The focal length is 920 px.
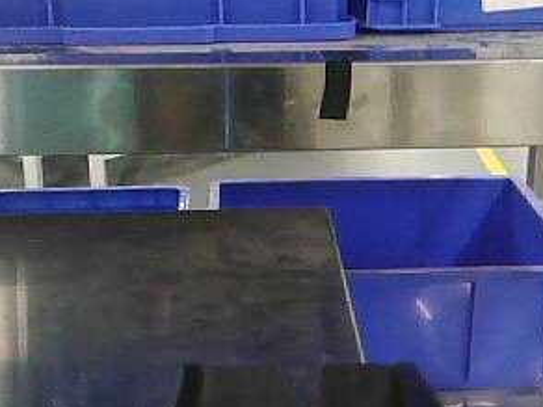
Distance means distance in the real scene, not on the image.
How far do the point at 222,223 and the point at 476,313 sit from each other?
2.029 ft

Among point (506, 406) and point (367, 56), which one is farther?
point (506, 406)

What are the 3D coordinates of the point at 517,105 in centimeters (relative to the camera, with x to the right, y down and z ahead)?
(15.7, -6.3, 58.2)

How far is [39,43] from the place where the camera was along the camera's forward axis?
28.74 inches

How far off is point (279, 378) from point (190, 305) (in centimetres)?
37.1

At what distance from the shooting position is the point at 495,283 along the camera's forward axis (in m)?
1.10

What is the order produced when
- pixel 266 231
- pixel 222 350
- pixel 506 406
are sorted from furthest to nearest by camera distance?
pixel 506 406
pixel 266 231
pixel 222 350

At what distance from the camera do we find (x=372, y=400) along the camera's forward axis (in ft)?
0.34

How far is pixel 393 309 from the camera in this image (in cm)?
111.2

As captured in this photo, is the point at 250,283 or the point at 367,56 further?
the point at 367,56

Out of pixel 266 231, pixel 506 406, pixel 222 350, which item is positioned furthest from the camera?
pixel 506 406

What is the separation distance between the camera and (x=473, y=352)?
1.14 meters

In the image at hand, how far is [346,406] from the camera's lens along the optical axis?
0.10 m

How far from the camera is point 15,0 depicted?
72.3 centimetres

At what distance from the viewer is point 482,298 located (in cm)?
111.1

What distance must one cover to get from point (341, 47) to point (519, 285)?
53.9cm

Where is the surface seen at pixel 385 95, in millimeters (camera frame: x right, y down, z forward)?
(73, -69, 581)

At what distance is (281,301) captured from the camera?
0.48m

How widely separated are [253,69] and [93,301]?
0.19 metres

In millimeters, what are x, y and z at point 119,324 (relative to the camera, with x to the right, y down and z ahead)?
(-76, 60, 465)

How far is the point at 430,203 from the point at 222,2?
25.40 inches

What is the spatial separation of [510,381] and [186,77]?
29.52 inches

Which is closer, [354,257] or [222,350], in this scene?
[222,350]
